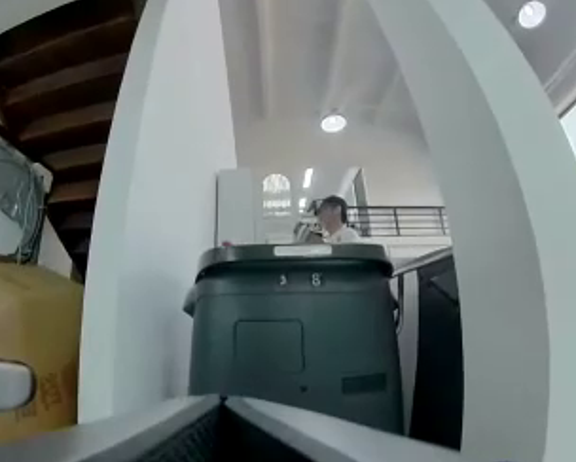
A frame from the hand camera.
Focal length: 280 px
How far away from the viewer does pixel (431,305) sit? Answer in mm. 882 millimetres.
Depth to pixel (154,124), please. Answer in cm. 80.0 centimetres.
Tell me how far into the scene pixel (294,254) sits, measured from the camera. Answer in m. 0.635 metres.
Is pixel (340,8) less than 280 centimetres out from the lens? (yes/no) No.
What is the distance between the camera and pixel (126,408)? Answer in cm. 51.8 centimetres.
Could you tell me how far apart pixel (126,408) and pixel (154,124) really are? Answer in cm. 81.0 centimetres.
